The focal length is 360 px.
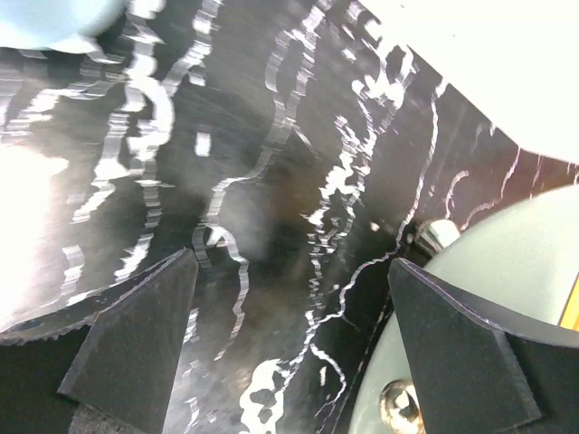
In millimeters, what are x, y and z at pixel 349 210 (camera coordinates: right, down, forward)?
(31, -6, 192)

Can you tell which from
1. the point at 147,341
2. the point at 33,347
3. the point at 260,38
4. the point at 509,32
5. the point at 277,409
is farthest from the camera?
the point at 509,32

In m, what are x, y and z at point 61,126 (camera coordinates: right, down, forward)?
(-0.091, -0.037, 0.137)

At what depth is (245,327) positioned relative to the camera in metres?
0.18

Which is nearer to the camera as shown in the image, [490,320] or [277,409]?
[490,320]

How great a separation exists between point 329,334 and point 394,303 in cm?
6.7

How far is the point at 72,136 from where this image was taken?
0.456ft

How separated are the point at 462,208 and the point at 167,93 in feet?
0.60

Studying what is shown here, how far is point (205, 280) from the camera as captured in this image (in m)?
0.17

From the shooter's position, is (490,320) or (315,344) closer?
(490,320)

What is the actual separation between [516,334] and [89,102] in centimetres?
15.9

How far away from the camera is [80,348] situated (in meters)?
0.07

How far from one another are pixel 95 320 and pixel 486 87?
0.23 m

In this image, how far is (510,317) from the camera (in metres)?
0.08

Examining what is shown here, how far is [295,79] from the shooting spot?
0.17 m

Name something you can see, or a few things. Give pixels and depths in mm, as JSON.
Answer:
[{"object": "suitcase", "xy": [54, 23], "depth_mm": 109}, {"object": "bare marbled tabletop", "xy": [289, 262], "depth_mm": 183}]

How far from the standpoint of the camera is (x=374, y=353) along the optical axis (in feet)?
0.68

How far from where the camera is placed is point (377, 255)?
203 mm
